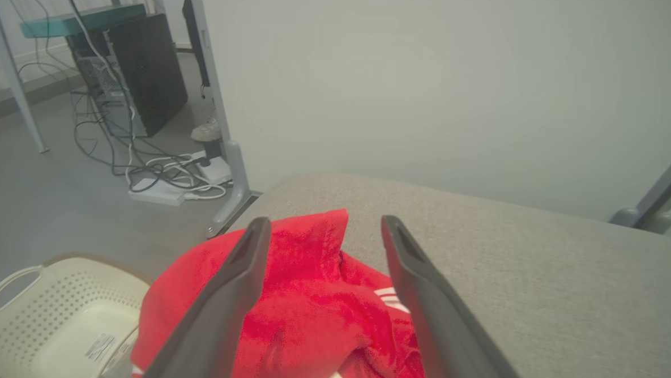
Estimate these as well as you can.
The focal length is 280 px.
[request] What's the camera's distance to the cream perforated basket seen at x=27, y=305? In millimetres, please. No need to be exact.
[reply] 526 mm
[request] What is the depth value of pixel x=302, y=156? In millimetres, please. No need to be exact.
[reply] 749 mm
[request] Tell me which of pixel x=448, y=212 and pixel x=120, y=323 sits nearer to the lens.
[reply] pixel x=448, y=212
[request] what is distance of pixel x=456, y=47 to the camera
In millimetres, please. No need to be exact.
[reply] 520 mm
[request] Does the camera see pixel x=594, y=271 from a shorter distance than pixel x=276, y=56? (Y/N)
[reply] Y
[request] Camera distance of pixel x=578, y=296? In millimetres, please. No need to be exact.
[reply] 247 mm
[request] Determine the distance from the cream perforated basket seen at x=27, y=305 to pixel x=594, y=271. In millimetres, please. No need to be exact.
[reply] 958 mm
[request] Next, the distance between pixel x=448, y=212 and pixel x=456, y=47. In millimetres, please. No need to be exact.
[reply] 343 mm
